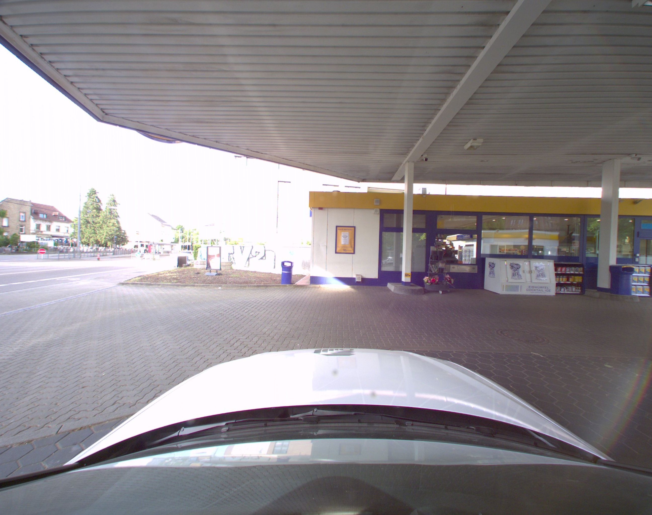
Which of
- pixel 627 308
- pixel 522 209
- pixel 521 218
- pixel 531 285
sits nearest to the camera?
pixel 627 308

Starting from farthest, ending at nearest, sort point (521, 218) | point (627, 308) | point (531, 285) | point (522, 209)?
1. point (521, 218)
2. point (522, 209)
3. point (531, 285)
4. point (627, 308)

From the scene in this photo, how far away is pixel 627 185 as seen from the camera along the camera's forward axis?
1045 centimetres

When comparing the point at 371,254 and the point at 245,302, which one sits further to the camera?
the point at 371,254

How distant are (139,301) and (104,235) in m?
74.7

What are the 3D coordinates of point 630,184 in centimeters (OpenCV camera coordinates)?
(1286, -302, 1045)

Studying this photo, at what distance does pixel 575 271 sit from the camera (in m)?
8.58

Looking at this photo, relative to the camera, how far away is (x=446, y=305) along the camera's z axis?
6.55 metres

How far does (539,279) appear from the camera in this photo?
8187 mm

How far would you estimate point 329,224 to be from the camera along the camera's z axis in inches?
369

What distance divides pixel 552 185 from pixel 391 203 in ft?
24.8

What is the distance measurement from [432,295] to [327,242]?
414 centimetres

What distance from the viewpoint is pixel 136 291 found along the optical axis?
9.46 m

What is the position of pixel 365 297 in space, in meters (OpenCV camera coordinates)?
(1.09, 1.25, 7.56)

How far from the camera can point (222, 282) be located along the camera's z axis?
10.2m

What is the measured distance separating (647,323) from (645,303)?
9.70 ft

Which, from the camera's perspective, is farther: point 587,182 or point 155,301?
point 587,182

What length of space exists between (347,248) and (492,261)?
17.1 ft

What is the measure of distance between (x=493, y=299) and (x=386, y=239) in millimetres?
3948

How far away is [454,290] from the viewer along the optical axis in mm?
8669

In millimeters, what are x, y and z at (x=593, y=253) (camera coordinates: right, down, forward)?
(9997, -89, 9284)

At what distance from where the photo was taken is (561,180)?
416 inches
